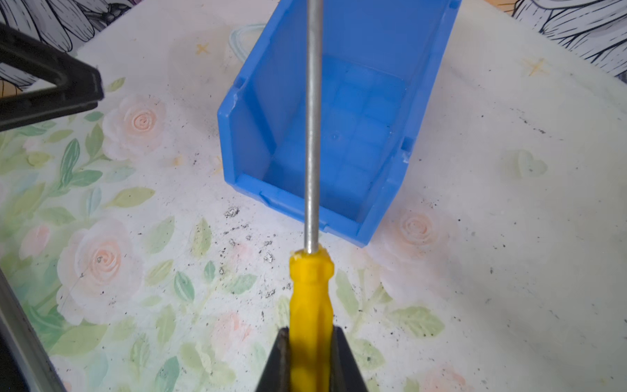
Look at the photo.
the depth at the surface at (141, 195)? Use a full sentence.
The surface at (141, 195) appears at a camera distance of 29.6 centimeters.
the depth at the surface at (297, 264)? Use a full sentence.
The surface at (297, 264) appears at a camera distance of 8.3 centimeters.
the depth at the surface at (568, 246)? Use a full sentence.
The surface at (568, 246) appears at a camera distance of 25.3 centimeters.
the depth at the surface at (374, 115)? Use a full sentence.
The surface at (374, 115) appears at a camera distance of 30.8 centimeters.
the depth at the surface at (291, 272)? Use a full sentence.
The surface at (291, 272) appears at a camera distance of 8.5 centimeters.
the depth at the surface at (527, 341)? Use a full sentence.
The surface at (527, 341) appears at a camera distance of 23.0 centimeters.
